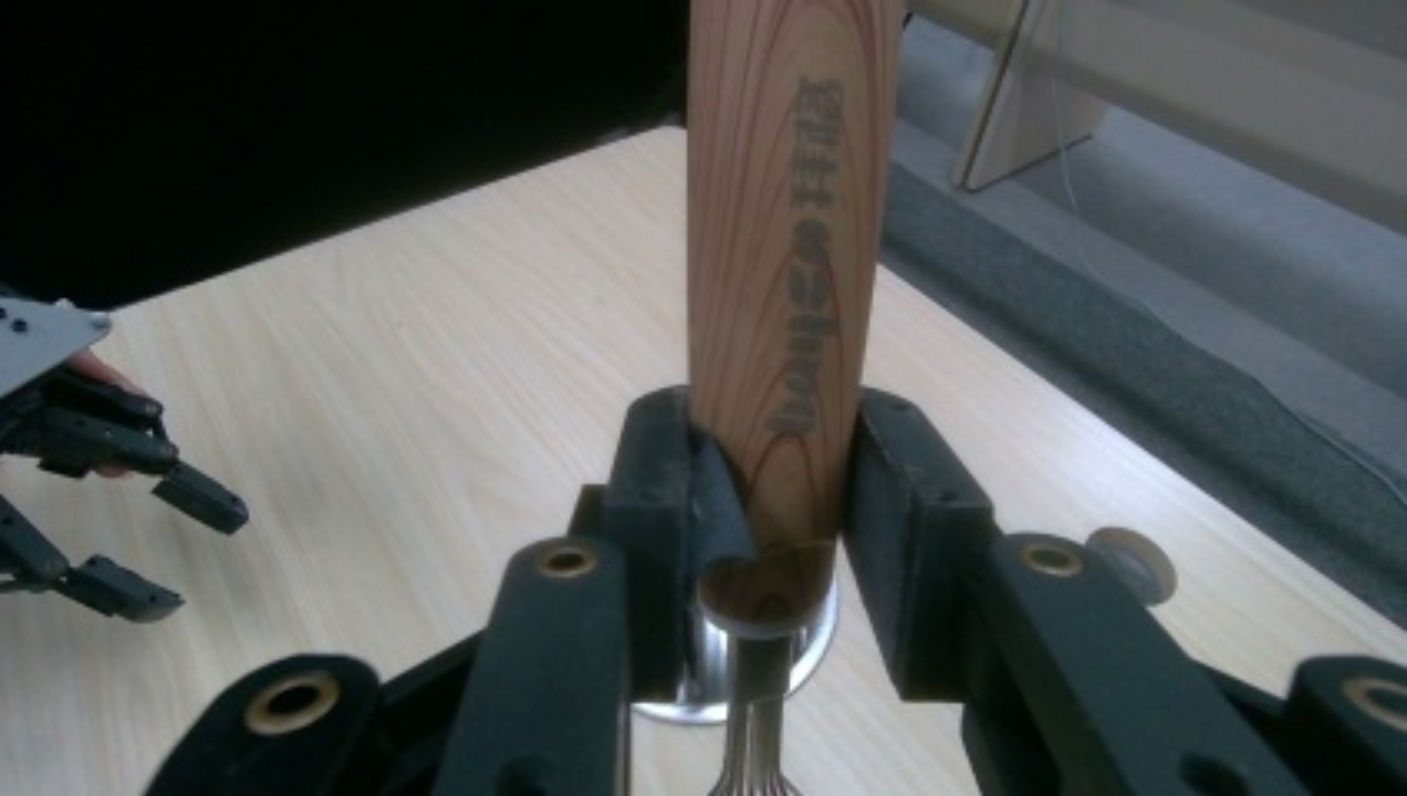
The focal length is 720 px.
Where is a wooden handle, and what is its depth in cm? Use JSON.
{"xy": [794, 58], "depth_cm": 7.5}
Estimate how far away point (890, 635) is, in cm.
8.1
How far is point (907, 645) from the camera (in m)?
0.079
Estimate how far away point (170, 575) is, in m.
0.375
